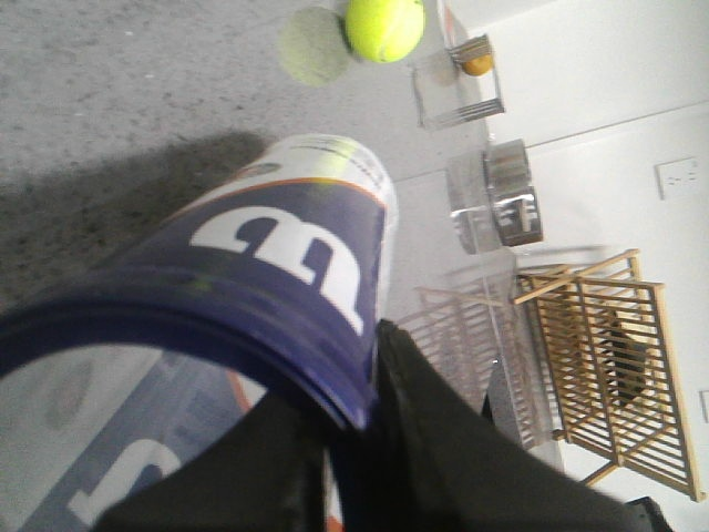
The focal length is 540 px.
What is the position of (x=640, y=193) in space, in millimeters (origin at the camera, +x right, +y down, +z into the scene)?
(749, -126, 1437)

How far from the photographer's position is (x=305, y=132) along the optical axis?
35.4 cm

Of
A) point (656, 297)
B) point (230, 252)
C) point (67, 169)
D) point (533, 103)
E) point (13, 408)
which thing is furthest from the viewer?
point (533, 103)

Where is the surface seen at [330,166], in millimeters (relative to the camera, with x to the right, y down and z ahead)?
(-9, -26, 187)

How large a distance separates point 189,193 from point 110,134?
0.141 ft

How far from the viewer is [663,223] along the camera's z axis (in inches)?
56.41

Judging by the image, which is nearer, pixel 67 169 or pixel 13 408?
pixel 13 408

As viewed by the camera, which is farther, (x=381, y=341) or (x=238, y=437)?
(x=381, y=341)

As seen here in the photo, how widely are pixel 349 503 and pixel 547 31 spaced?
4.977 ft

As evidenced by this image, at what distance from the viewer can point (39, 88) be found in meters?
0.173

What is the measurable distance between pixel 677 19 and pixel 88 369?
1.557 metres

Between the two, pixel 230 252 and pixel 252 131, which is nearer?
pixel 230 252

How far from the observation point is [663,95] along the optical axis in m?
1.373

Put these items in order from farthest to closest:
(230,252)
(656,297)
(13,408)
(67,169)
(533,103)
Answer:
(533,103) > (656,297) > (67,169) > (13,408) > (230,252)

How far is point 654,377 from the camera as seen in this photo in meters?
1.126

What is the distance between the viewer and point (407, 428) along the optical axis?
7.7 centimetres

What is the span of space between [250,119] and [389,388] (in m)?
0.225

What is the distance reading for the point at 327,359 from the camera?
8.7 centimetres

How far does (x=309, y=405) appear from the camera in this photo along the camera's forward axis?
0.083 m

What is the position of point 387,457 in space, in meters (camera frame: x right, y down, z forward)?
(0.005, 0.034, 0.086)

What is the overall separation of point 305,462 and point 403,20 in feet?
1.400

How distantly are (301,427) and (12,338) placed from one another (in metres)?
0.045

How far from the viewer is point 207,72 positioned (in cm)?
26.3
